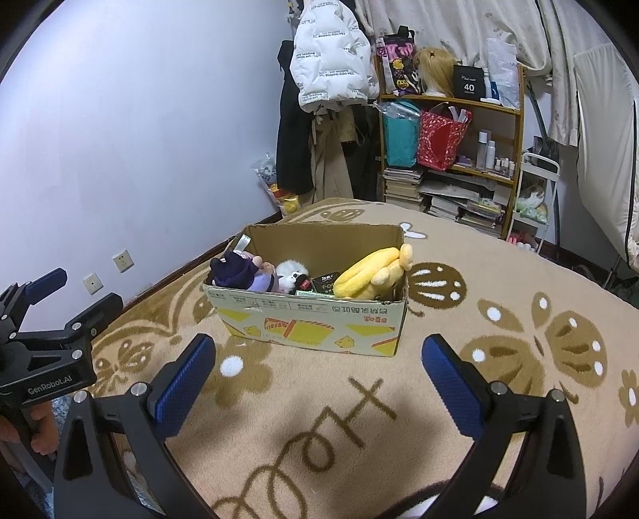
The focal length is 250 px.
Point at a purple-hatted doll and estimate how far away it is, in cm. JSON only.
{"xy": [240, 274], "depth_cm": 26.7}
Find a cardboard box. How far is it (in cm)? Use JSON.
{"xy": [316, 319], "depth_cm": 27.0}
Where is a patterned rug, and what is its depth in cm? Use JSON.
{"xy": [519, 359], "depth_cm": 24.1}
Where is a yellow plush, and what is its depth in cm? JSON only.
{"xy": [370, 272], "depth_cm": 23.8}
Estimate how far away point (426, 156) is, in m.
0.95
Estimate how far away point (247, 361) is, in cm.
31.4
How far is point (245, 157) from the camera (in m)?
1.22
